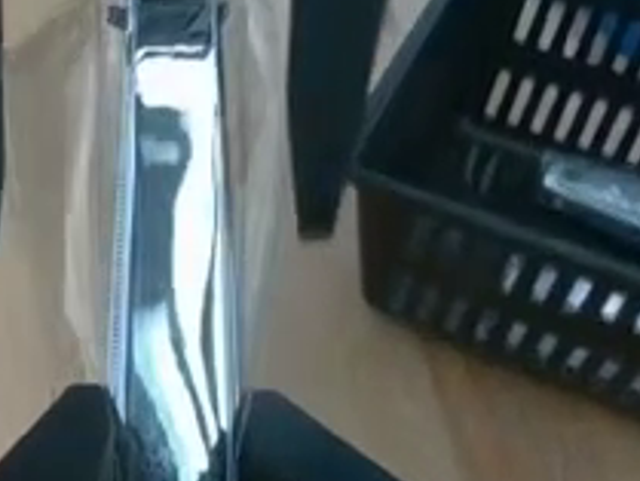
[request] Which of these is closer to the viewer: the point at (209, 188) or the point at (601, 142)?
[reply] The point at (209, 188)
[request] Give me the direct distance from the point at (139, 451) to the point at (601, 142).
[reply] 23.9 centimetres
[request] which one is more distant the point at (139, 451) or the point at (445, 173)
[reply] The point at (445, 173)
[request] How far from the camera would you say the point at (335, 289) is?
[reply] 26.9 centimetres
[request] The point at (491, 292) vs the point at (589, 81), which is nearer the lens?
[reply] The point at (491, 292)
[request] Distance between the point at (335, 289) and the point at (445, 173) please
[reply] 5.8 centimetres
